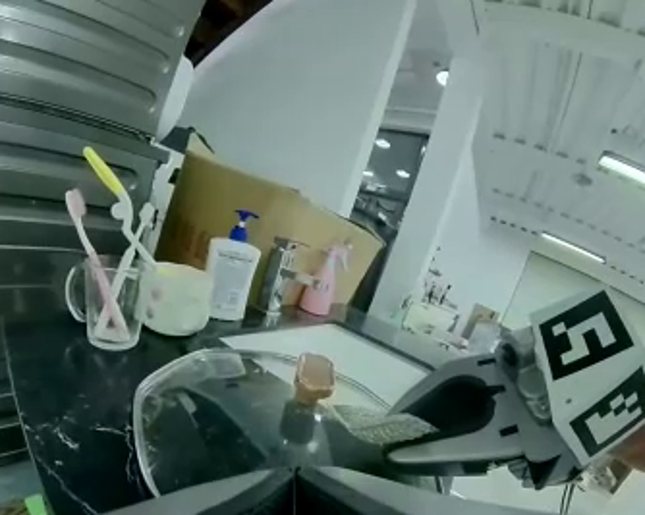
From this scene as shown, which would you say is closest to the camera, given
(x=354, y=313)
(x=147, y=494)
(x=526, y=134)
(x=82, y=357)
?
(x=147, y=494)

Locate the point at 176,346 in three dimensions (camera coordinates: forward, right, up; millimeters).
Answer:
(349, -197, -115)

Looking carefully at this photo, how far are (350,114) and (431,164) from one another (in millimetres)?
901

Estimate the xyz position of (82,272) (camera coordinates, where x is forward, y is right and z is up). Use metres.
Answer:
(0.286, -0.287, -0.005)

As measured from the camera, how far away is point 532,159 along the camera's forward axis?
10.959ft

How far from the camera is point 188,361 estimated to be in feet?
0.99

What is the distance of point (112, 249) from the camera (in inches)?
23.04

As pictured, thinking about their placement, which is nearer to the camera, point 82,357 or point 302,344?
point 82,357

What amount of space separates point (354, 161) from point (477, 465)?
1293 millimetres

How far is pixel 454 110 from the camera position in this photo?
1987mm

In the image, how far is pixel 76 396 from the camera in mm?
182

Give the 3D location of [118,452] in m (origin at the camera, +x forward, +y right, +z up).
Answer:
(0.148, -0.148, -0.136)

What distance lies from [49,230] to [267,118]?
1.36 m

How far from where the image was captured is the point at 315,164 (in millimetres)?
1410

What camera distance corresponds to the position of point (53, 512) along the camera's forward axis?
0.08m

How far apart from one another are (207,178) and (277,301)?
460mm

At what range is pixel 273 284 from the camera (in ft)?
2.10

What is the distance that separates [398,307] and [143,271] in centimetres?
149.3

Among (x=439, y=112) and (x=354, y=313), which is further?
(x=439, y=112)

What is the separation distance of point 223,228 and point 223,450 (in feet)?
2.20

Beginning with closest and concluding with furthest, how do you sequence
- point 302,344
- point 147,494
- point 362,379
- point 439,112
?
point 147,494
point 362,379
point 302,344
point 439,112

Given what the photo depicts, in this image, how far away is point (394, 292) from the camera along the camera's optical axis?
2.00m

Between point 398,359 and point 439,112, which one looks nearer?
point 398,359
